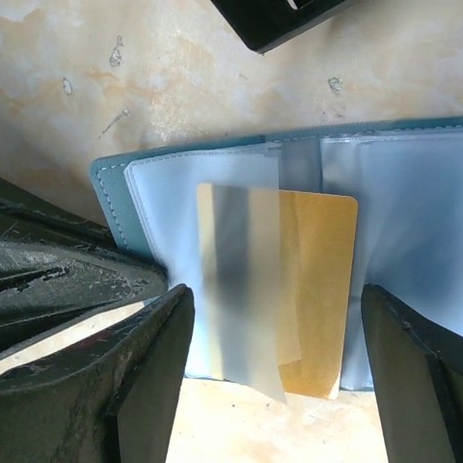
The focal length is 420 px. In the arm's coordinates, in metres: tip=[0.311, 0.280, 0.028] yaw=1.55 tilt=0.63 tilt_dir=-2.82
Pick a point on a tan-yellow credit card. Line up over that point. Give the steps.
Tan-yellow credit card: pixel (277, 233)
Going straight down, the gripper lands at: (279, 291)
Offset right in the image ≈ 0.000 m
Offset up in the image ≈ 0.022 m
Image right, in the arm's axes = (cos(yaw), sin(yaw)) = (cos(1.55), sin(1.55)) = (0.021, 1.000)
Image up, in the arm's axes = (-sin(yaw), cos(yaw)) = (-1.000, 0.021)
Move = offset right × image right + offset up × image up = 0.000 × (0.021, 1.000) + 0.022 × (-1.000, 0.021) = (-0.022, 0.000) m
Goal = tip + move = (0.311, 0.280) + (-0.022, 0.000) = (0.289, 0.280) m
Distance to move = √((-0.022)² + 0.000²) = 0.022 m
Lined up before the move (within 0.02 m)? 0.022 ≥ 0.02, so no
